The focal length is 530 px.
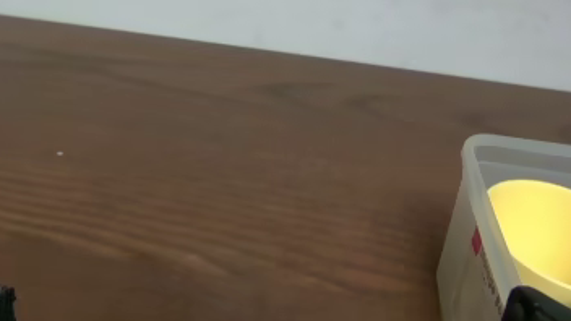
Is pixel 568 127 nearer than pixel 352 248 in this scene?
No

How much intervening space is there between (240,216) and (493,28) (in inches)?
14.57

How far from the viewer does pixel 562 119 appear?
55.4cm

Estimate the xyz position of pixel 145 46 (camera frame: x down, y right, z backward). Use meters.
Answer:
(-0.129, -0.159, -0.580)

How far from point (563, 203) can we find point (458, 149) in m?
0.203

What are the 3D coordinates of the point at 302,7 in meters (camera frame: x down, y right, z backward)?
(-0.168, 0.018, -0.571)

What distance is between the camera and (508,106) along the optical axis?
564 millimetres

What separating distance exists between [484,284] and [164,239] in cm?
19.4

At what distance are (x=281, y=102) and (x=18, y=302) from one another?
299 mm

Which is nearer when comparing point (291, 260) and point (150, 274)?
point (150, 274)

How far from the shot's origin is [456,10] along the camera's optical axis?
1.842ft

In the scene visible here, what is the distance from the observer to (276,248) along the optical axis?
0.346m

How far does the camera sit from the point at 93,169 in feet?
1.268

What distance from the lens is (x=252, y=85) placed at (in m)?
0.532

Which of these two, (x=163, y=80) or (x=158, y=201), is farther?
(x=163, y=80)

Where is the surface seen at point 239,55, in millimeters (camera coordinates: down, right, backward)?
(-118, -53, -589)

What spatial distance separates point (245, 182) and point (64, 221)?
5.20 inches

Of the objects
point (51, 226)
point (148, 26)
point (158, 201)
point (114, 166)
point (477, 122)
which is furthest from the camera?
point (148, 26)

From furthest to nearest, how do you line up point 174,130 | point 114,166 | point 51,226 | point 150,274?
point 174,130
point 114,166
point 51,226
point 150,274

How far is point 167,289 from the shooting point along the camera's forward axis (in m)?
0.307

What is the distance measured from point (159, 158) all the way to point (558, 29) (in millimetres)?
438

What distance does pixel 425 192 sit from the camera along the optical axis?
420 mm

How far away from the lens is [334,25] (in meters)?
0.580
